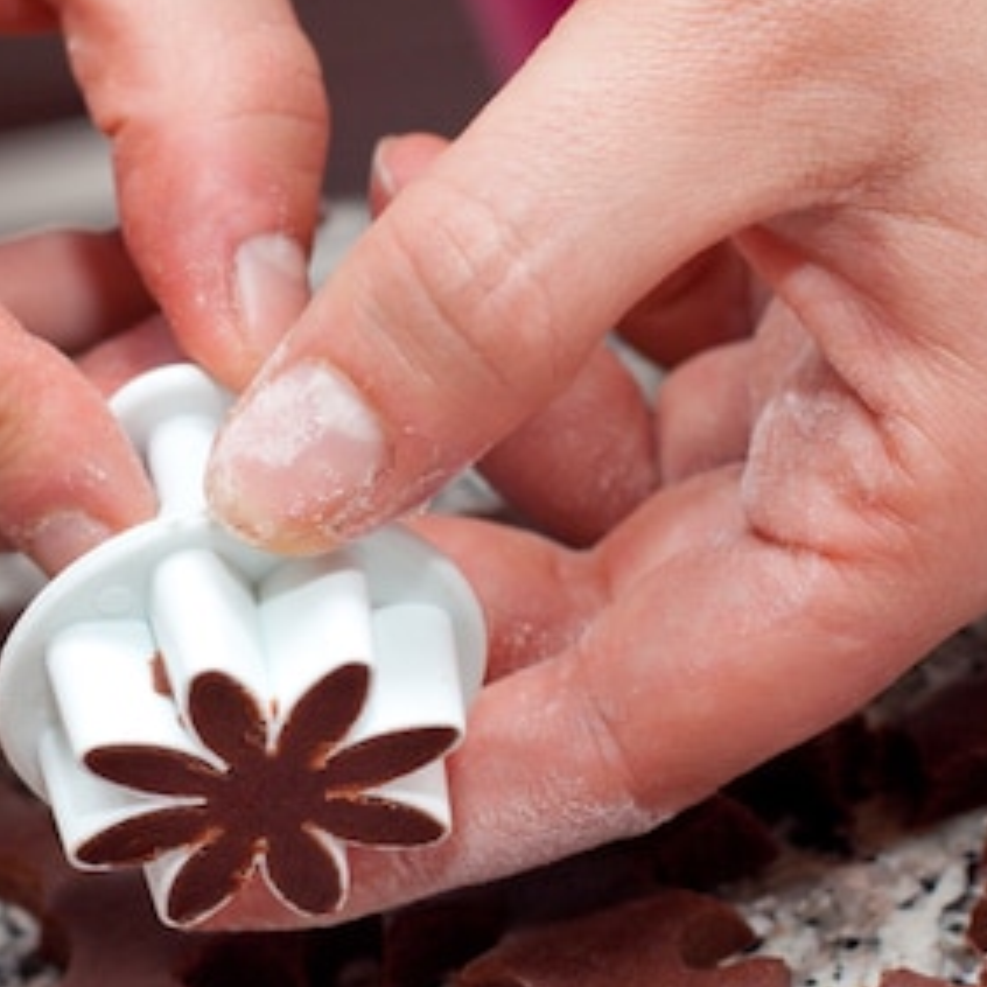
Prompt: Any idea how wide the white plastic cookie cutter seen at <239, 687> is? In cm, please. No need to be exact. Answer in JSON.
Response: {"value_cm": 4}

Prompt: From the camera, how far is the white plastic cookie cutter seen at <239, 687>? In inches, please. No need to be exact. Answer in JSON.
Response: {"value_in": 15}

